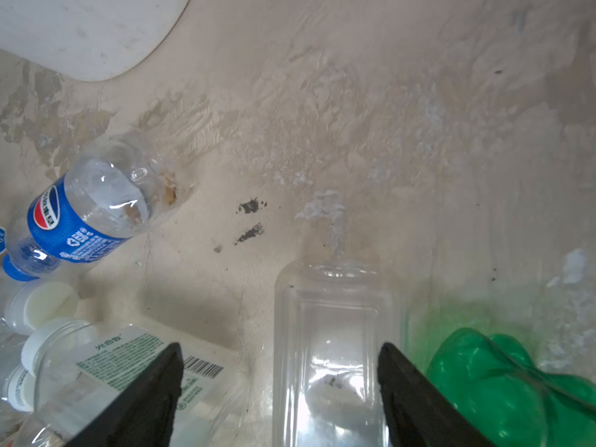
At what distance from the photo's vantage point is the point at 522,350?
12.5cm

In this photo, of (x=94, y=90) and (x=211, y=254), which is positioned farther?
(x=94, y=90)

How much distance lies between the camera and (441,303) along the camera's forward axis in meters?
0.146

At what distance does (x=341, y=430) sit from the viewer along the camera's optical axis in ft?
0.517

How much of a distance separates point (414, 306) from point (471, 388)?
44 mm

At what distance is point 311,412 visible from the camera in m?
0.162

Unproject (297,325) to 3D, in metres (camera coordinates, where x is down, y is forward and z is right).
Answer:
(0.063, 0.167, -0.001)

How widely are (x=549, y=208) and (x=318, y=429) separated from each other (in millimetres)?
173

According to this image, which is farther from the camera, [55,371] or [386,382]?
[55,371]

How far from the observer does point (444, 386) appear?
0.397ft

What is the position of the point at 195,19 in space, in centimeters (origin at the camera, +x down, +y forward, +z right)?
(-14.6, 18.5, -7.9)

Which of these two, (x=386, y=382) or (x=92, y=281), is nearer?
(x=386, y=382)

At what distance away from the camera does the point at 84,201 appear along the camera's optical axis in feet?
0.457

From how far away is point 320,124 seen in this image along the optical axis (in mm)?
162

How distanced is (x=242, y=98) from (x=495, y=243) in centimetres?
17.4

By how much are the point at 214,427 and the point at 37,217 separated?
0.162m

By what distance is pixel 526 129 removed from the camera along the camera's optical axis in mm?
136
